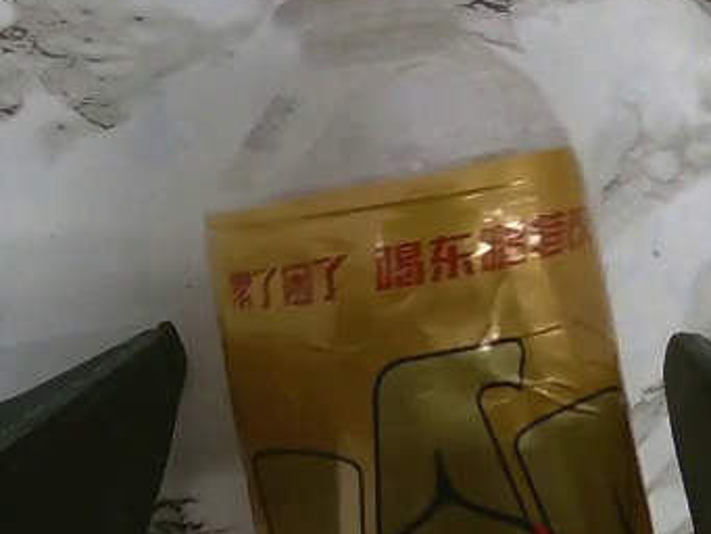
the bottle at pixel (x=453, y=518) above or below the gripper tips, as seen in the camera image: Below.
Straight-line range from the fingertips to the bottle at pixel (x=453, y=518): 0.05 metres.
